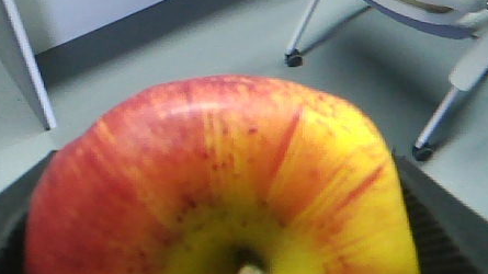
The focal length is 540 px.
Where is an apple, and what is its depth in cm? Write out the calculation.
Pixel: (225, 206)
Edges: (30, 206), (404, 206)
Size in the image = 404 - 30 = 374 px
Actual size ≈ 6.2 cm
Depth = focal length * actual size / size in the image = 540 * 6.2 / 374 = 9.0 cm
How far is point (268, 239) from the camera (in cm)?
8.9
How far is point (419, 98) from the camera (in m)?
1.73
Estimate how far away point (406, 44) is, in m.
1.90
